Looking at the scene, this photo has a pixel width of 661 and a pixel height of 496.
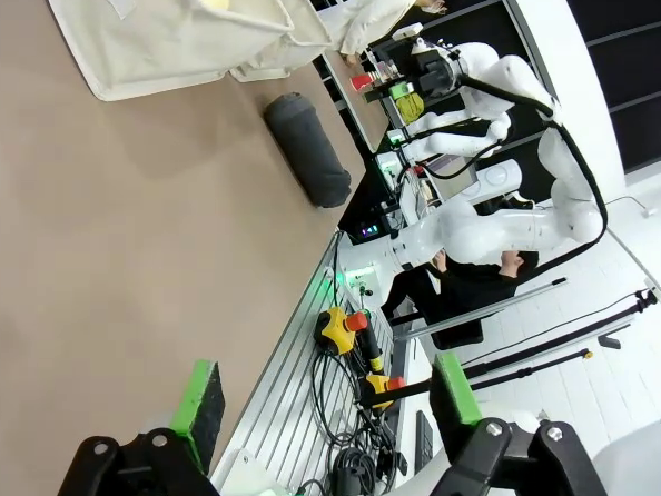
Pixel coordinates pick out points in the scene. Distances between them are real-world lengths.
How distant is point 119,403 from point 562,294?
11.061ft

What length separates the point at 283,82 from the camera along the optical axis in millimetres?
781

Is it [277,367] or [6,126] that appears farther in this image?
[277,367]

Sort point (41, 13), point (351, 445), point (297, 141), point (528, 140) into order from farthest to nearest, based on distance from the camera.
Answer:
point (528, 140)
point (351, 445)
point (297, 141)
point (41, 13)

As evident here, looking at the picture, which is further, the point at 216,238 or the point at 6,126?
the point at 216,238

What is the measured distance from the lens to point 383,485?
0.790m

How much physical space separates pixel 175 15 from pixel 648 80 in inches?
179.40

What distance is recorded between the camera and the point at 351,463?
2.382 feet

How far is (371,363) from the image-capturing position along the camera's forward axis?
0.975m

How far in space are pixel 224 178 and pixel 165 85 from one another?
0.134m

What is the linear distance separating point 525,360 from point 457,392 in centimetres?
68.4

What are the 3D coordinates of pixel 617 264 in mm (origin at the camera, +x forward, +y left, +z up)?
(2807, -2427, -120)

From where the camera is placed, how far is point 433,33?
11.385 ft

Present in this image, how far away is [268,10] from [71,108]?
1.108 feet

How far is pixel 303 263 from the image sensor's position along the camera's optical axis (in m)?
0.579

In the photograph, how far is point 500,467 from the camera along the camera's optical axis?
0.089m

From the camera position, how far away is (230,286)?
411mm

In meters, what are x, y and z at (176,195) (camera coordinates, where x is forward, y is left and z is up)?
(0.382, 0.154, 0.054)

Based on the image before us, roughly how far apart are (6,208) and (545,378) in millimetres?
2870

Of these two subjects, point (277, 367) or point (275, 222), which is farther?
point (277, 367)

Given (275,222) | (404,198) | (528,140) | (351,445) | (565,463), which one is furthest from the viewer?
(528,140)

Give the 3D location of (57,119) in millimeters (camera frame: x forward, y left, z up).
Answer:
(268, 225, 108)

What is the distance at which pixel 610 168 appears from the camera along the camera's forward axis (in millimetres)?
3402
